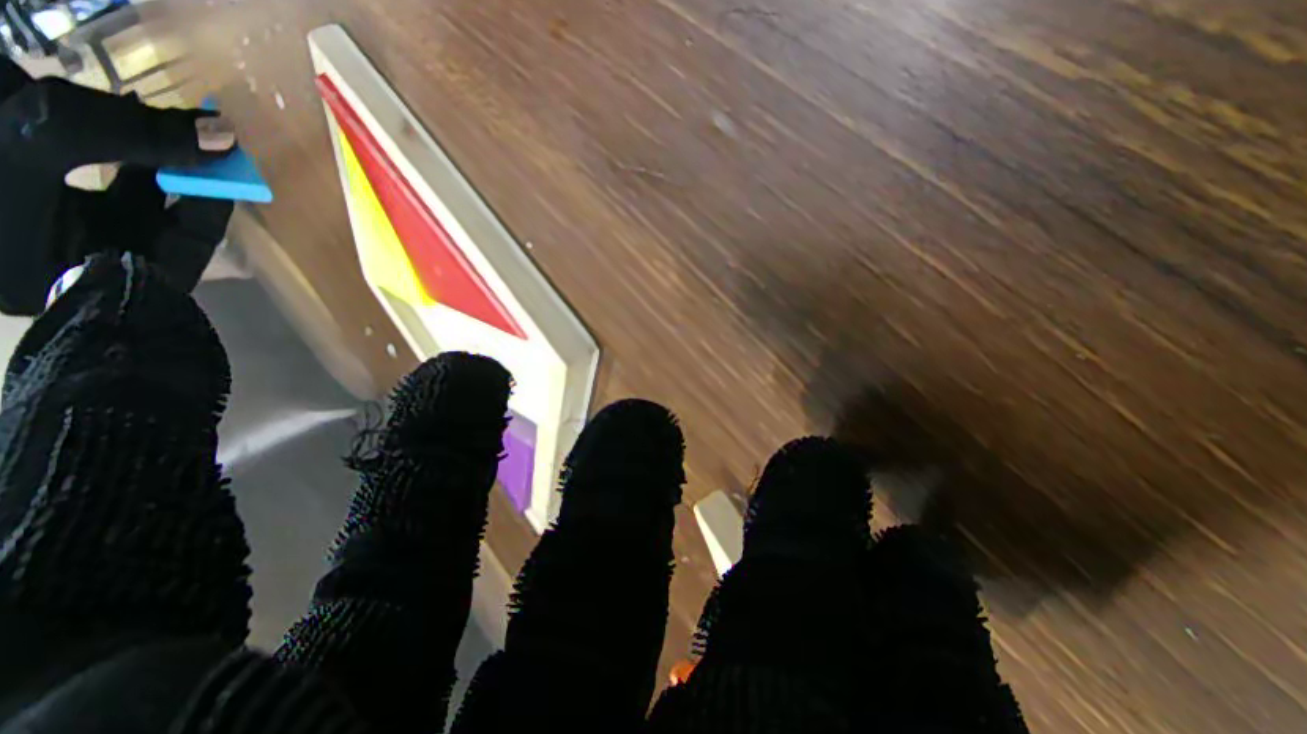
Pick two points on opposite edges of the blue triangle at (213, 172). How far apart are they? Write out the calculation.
Physical span ≈ 3.5 cm
Edges: (165, 168), (261, 176)
Span in the image = √((261 - 165)² + (176 - 168)²) = 96 px
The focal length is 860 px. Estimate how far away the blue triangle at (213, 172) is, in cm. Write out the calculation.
Distance = focal length × physical span / span in the image = 860 × 3.5 / 96 = 31.4 cm
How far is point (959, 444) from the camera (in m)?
0.139
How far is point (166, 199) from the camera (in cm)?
33.3
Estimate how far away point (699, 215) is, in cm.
17.4
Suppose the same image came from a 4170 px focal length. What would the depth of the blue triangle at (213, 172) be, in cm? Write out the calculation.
Distance = focal length × physical span / span in the image = 4170 × 3.5 / 96 = 152.0 cm
